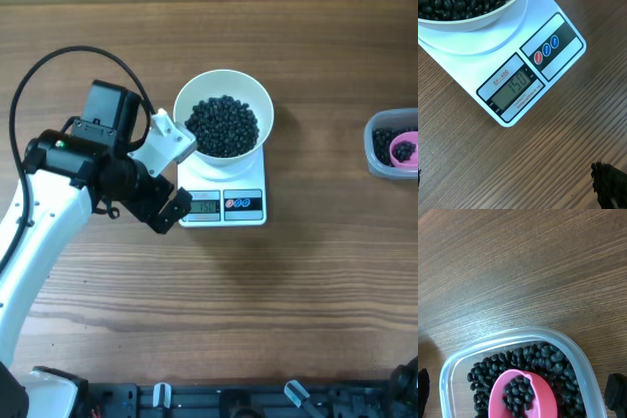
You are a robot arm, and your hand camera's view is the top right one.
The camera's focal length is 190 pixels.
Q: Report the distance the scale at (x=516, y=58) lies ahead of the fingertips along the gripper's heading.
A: 15.4 centimetres
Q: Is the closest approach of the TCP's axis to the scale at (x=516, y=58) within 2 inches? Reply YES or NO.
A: YES
